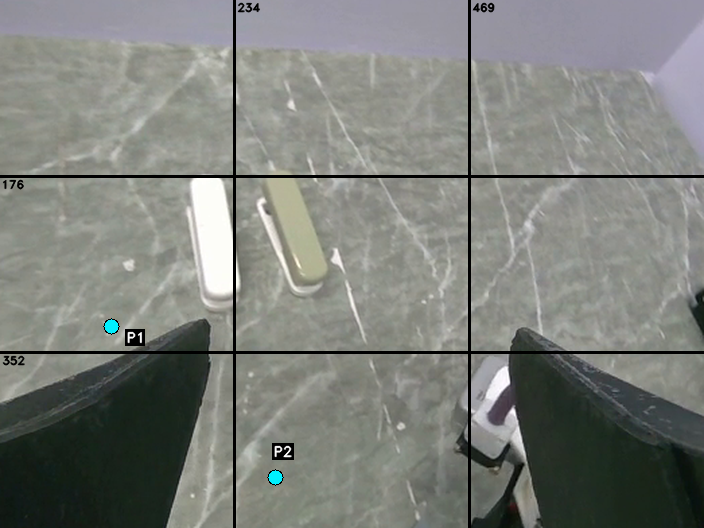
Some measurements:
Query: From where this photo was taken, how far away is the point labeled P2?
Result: The point labeled P2 is at a depth of 38.4 cm.
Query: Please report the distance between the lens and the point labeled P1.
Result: The point labeled P1 has a depth from the camera of 41.0 cm.
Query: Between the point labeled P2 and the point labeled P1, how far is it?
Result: The distance of the point labeled P1 from the point labeled P2 is about 17.0 cm.
